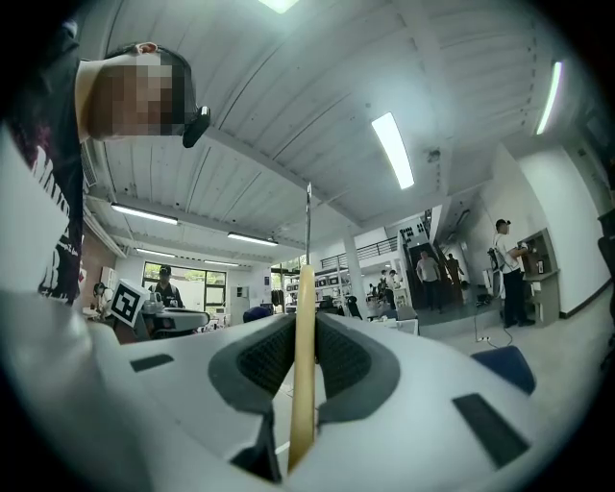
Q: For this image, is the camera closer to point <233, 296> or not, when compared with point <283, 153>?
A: Nope
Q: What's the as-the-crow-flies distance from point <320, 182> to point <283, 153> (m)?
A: 0.75 m
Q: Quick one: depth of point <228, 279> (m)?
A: 5.66 m
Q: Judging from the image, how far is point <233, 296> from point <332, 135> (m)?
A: 6.38 m
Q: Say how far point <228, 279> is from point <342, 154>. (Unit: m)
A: 6.13 m
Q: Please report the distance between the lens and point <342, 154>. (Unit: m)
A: 1.66 m
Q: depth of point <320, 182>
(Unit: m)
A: 2.14 m
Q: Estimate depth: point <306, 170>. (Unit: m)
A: 1.89 m
